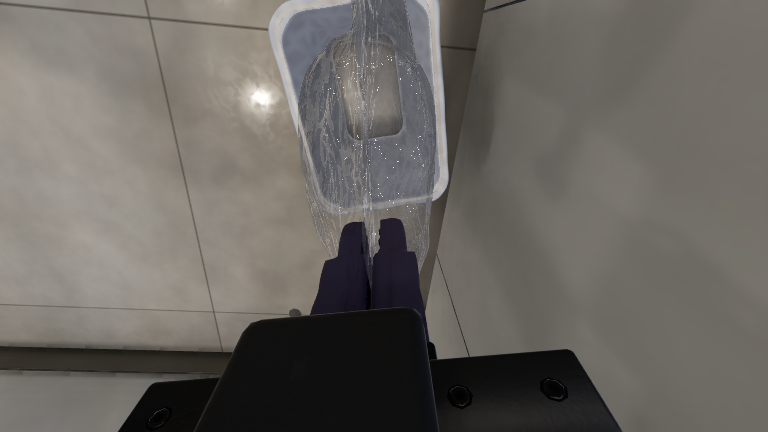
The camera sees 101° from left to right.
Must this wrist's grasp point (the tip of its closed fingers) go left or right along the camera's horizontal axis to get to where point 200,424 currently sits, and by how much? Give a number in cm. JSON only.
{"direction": "left", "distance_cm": 2.0}

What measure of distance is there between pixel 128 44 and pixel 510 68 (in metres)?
0.759

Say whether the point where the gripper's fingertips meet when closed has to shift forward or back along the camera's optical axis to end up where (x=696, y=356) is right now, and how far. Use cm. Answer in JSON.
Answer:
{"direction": "forward", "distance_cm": 2.5}

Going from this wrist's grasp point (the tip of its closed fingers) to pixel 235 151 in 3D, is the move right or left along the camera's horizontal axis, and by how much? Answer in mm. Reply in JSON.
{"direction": "left", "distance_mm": 359}

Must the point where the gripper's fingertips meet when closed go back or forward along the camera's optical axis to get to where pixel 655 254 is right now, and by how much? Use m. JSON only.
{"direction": "forward", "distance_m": 0.054}

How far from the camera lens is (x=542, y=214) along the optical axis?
0.347 metres

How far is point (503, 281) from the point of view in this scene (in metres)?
0.430

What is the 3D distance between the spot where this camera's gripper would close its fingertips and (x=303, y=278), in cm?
86.5

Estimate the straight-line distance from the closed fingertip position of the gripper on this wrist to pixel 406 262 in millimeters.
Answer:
42

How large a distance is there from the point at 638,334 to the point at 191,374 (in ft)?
4.004

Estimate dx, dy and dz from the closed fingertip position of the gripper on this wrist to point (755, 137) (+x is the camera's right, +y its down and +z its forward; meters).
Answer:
(0.192, -0.054, 0.004)

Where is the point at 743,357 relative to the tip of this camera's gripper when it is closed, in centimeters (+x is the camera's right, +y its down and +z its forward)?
(18.5, 5.7, 0.3)

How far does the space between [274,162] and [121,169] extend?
14.87 inches

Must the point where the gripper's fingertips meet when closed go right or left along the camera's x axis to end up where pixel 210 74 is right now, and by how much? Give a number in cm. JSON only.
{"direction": "left", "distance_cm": 37.6}

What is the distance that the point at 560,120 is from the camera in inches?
12.76

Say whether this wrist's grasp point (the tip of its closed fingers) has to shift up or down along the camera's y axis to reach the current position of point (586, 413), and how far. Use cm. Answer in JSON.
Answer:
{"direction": "down", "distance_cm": 2.1}

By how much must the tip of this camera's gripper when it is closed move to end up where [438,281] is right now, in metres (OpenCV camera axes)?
(0.136, 0.145, 0.616)

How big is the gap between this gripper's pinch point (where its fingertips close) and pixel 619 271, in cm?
20.1

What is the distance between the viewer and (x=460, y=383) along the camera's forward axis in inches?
2.52

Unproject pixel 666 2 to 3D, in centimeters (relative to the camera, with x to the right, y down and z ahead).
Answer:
(19.0, -14.4, 21.5)
